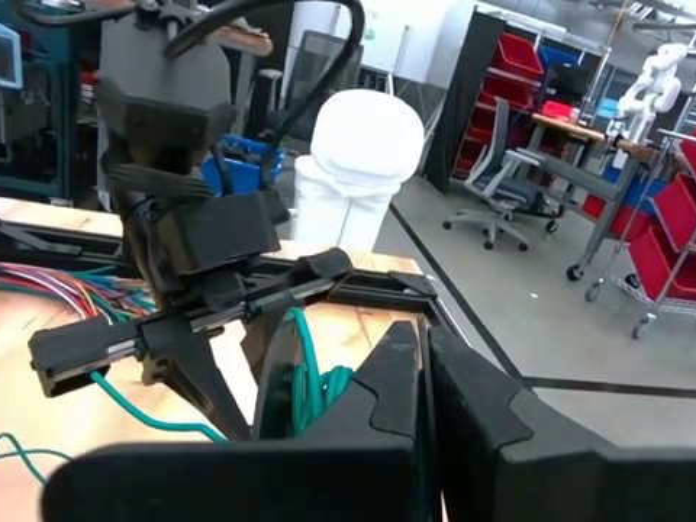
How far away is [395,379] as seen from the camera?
0.075 m

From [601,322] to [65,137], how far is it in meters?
2.980

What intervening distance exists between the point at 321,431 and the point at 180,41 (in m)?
0.233

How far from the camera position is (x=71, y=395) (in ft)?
1.278

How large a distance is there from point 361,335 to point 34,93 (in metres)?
2.318

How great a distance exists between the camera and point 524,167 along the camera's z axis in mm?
3555

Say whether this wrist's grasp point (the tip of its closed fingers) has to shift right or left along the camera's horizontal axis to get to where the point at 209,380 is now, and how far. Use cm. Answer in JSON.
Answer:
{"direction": "left", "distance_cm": 9.1}

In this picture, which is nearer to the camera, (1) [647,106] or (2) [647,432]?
(2) [647,432]

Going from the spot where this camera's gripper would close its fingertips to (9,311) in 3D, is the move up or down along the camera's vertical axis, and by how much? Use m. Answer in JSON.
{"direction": "down", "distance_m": 0.029}

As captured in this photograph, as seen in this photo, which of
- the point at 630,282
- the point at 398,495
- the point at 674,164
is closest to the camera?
the point at 398,495

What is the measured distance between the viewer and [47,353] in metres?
0.219

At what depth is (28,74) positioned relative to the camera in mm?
2106

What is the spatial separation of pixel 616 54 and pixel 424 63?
2036 mm

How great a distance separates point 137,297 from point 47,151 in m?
2.315

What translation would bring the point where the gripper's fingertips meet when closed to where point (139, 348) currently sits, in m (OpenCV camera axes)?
(-0.123, 0.026, 0.137)

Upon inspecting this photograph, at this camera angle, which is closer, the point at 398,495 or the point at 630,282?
the point at 398,495

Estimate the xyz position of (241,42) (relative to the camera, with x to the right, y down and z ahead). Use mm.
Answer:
(-474, -979, 2131)

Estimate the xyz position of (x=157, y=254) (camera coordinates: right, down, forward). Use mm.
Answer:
(-100, -3, 252)

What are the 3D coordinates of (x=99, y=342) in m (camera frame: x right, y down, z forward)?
(-0.118, 0.039, 0.230)

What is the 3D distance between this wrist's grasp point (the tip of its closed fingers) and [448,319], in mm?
528

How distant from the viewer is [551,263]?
3.463 metres

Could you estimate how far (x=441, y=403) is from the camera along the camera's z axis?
0.082m

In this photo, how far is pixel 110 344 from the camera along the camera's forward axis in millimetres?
233

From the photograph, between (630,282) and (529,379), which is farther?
(630,282)

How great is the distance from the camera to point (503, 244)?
359.3cm

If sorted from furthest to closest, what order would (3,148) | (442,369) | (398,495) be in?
(3,148), (442,369), (398,495)

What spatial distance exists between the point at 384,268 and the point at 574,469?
685 mm
